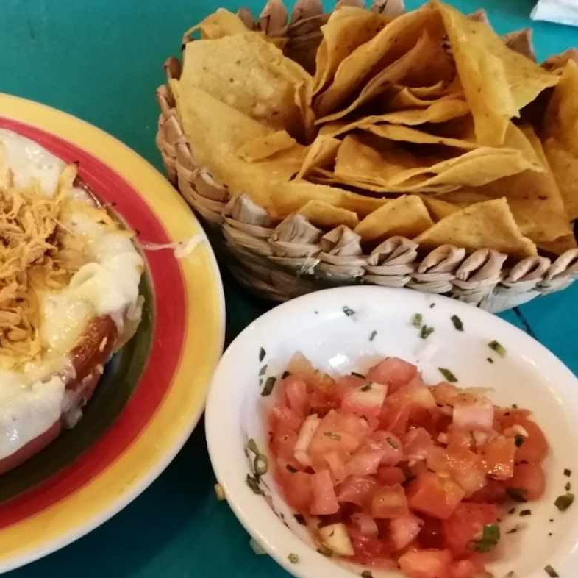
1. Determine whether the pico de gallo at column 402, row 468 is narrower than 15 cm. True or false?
True.
